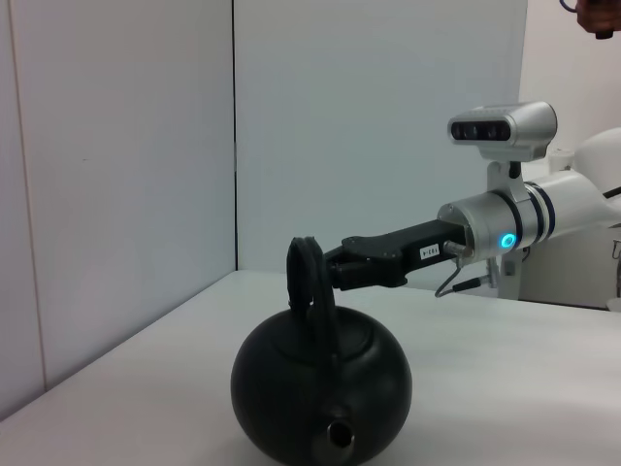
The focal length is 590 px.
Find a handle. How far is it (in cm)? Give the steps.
Pixel: (309, 283)
Edges: (300, 238), (323, 361)
Apparent size = sqrt((323 - 300)^2 + (361 - 238)^2) = 125 px
Actual size ≈ 8.9 cm
Depth = focal length * actual size / apparent size = 590 * 8.9 / 125 = 42.0 cm
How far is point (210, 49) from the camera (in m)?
0.804
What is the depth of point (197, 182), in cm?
80.5
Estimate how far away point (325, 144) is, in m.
0.866
